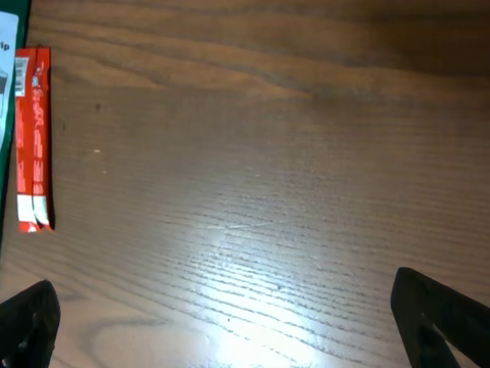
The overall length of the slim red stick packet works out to 15.5 cm.
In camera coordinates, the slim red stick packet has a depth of 27.2 cm.
